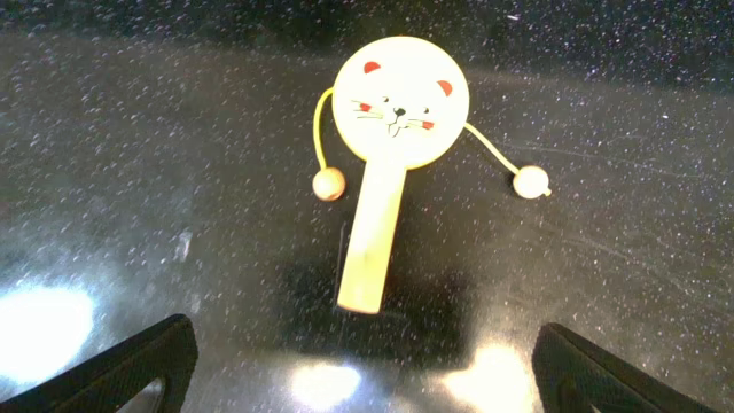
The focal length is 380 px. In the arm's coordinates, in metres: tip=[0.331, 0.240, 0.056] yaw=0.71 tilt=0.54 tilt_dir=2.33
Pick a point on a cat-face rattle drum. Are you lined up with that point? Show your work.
Cat-face rattle drum: at (401, 90)
Where the gripper would land: (369, 301)
Offset right in the picture ≈ 0.010 m
Offset up in the picture ≈ 0.073 m
Picture right, in the arm's axes = (cos(yaw), sin(yaw)) = (cos(0.71), sin(0.71)) = (0.758, 0.652)
Picture up, in the arm's axes = (-sin(yaw), cos(yaw)) = (-0.652, 0.758)
Move = offset right × picture right + offset up × picture up = 0.010 × (0.758, 0.652) + 0.073 × (-0.652, 0.758) = (-0.040, 0.062) m
Goal = tip + move = (0.331, 0.240) + (-0.040, 0.062) = (0.291, 0.302) m
Distance to move = √((-0.040)² + 0.062²) = 0.074 m
Lined up (within 0.02 m)? 0.074 ≥ 0.02, so no
